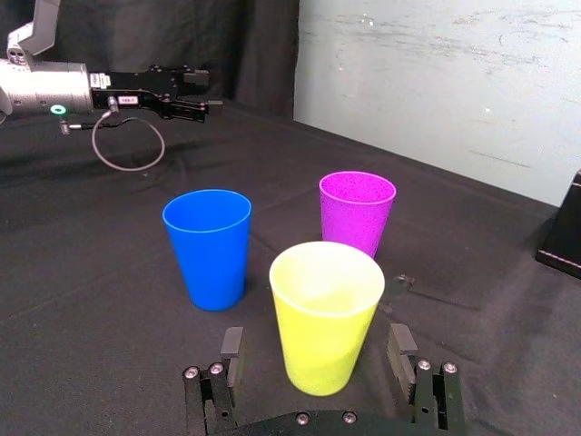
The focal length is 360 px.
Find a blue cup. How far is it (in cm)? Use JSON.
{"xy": [210, 246], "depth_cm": 24.0}
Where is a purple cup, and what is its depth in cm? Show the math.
Position in the image: (356, 212)
Edges: (320, 198), (387, 220)
Apparent span = √((387 - 320)² + (220 - 198)²) = 71 px
True span ≈ 5.8 cm
Depth = focal length × true span / apparent span = 360 × 5.8 / 71 = 29.4 cm
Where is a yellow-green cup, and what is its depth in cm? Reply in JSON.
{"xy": [326, 313], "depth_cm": 17.3}
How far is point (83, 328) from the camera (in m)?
0.27
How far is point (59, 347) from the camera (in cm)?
25.0
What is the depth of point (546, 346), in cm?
26.3
